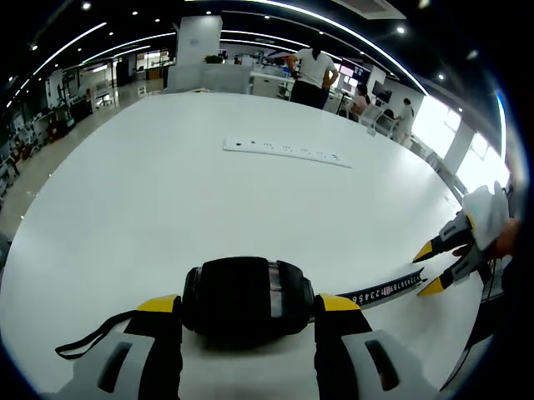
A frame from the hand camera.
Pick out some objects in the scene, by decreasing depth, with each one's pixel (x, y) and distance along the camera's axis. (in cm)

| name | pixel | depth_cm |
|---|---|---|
| computer monitor | [350, 84] | 261.1 |
| computer monitor | [379, 90] | 258.5 |
| white office chair | [383, 124] | 255.1 |
| white office chair | [372, 112] | 231.9 |
| white power strip | [229, 144] | 33.7 |

